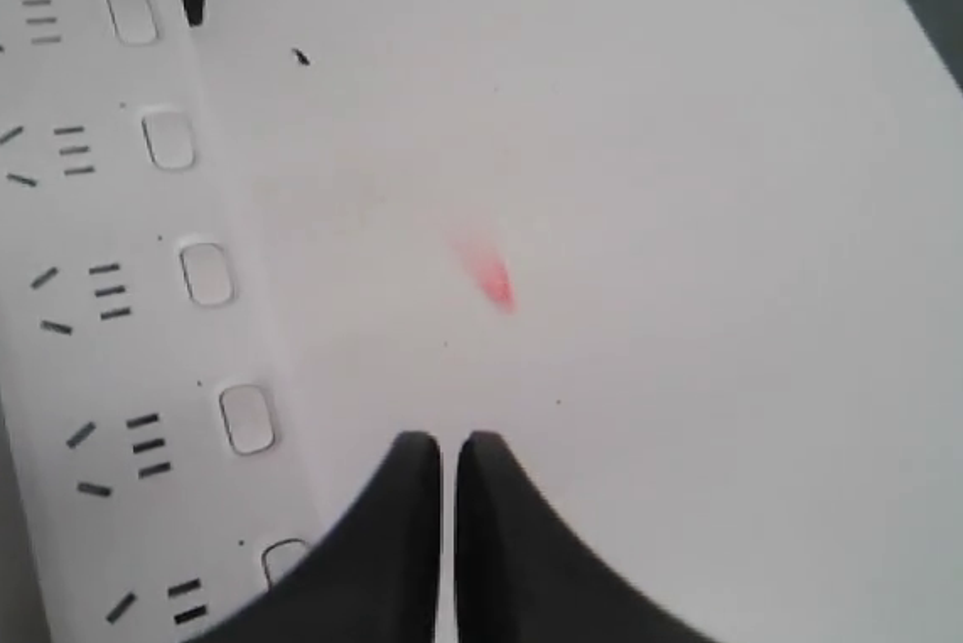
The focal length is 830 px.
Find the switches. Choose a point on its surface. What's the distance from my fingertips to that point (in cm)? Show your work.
Where the fingertips would meet: at (449, 533), depth ≈ 12.0 cm
Switches: at (206, 270), depth ≈ 23.0 cm
Ahead = object depth − fingertip depth = 23.0 − 12.0 = 11.0 cm
Right of the fingertips ≈ -6.6 cm
Down from the fingertips ≈ -4.2 cm
Total distance = √(ahead² + right² + down²) = √(11.0² + (-6.6)² + (-4.2)²) = 13.5 cm
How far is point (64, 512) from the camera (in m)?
0.20
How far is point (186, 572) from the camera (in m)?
0.20
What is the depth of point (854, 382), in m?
0.33
